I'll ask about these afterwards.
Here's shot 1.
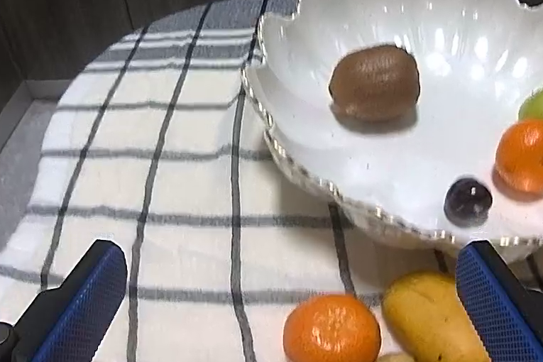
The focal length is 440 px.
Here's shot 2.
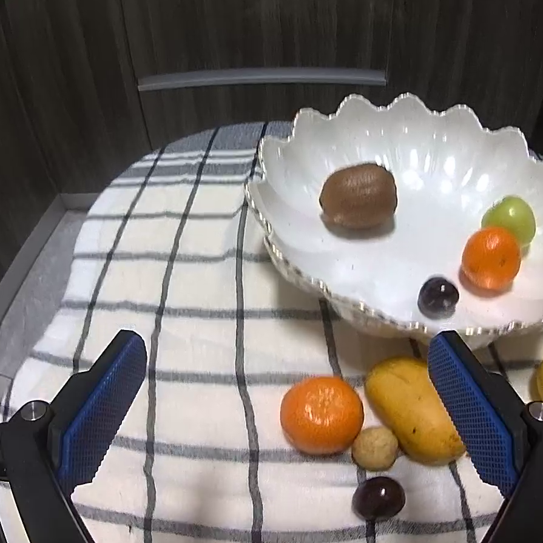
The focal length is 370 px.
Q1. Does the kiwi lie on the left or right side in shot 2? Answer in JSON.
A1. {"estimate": "right"}

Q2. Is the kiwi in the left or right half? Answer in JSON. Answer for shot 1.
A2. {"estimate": "right"}

